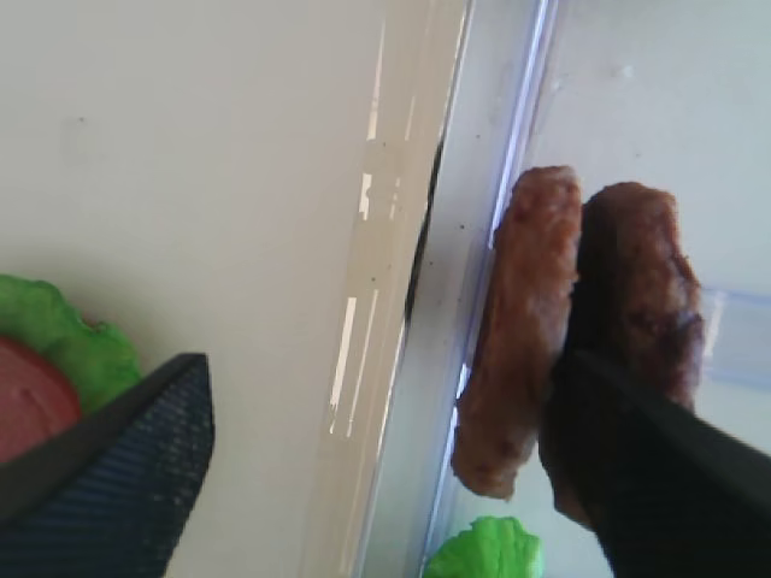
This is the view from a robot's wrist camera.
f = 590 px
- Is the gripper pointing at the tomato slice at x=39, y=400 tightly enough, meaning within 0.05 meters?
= Nope
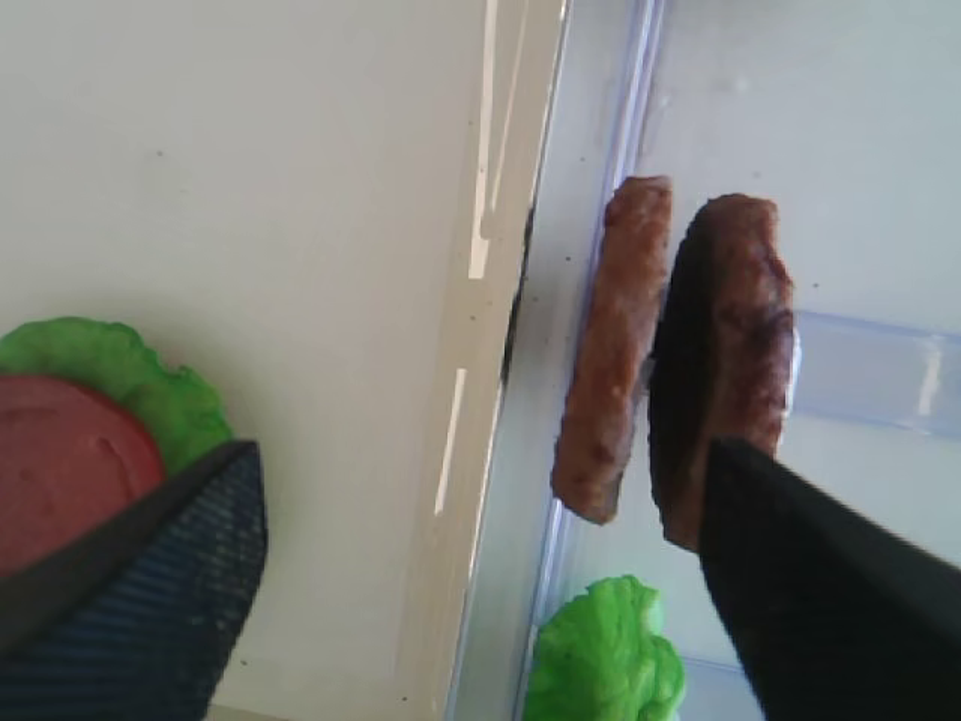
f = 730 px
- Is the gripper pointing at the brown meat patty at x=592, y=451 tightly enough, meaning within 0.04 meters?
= Yep
